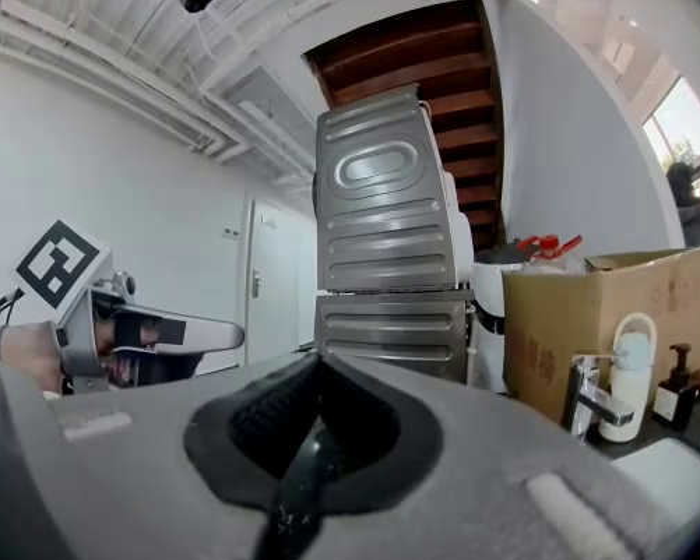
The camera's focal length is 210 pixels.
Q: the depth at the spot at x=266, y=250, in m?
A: About 2.437 m from the camera.
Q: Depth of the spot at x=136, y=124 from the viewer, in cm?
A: Depth: 88.2 cm.
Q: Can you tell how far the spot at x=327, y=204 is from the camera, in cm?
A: About 78.3 cm.
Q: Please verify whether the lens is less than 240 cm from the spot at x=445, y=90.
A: Yep
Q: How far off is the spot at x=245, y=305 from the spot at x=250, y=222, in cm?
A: They're about 95.7 cm apart.
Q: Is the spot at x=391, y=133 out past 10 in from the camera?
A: Yep
